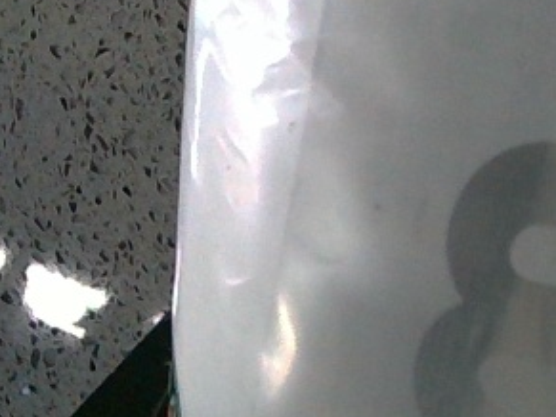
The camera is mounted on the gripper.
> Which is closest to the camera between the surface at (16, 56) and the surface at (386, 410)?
The surface at (386, 410) is closer to the camera.
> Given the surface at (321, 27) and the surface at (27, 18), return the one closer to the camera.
The closer one is the surface at (321, 27).
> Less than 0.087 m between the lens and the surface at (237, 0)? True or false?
True
